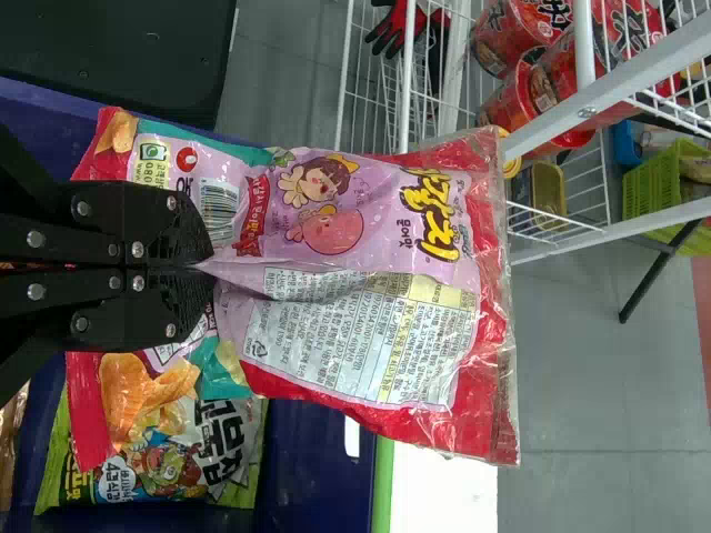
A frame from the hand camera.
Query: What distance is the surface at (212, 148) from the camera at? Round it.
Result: 19cm
